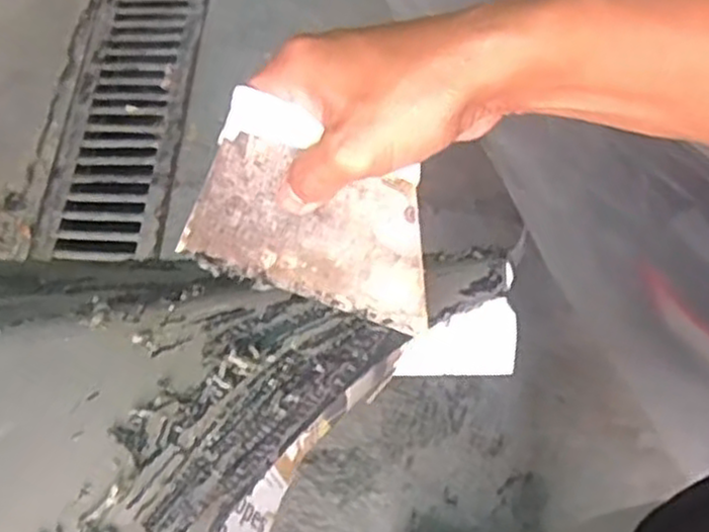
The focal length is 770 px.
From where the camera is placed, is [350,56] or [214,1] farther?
[214,1]

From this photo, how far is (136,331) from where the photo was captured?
397 mm

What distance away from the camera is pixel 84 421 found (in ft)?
1.24

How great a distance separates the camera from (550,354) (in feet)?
4.88

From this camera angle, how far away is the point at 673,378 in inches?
43.04

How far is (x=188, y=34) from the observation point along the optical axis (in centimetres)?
195.6

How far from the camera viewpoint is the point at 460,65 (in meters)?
0.31

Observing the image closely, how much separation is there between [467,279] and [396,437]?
1028 millimetres

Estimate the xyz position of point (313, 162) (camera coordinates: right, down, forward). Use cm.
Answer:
(-1.9, -4.7, 34.6)

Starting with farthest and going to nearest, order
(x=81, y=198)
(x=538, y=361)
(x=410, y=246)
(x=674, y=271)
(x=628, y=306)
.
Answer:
1. (x=81, y=198)
2. (x=538, y=361)
3. (x=628, y=306)
4. (x=674, y=271)
5. (x=410, y=246)

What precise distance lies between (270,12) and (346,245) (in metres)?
1.80

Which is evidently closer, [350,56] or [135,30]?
[350,56]

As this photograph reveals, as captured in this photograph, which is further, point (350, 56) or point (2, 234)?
point (2, 234)

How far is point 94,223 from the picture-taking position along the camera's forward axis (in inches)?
64.43

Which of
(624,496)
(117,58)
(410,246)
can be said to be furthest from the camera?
(117,58)

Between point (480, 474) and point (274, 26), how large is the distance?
127.7 centimetres

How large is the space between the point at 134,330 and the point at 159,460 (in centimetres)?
6.9

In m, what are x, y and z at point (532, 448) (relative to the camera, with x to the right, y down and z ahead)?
(0.323, 0.332, 1.410)

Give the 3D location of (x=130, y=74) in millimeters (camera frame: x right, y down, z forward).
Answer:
(-551, -472, 1876)

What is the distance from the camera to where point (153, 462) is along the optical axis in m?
0.37

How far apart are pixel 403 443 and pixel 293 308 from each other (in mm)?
1039

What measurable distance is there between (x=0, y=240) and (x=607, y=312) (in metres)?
1.22

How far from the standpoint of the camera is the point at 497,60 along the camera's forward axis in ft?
1.03
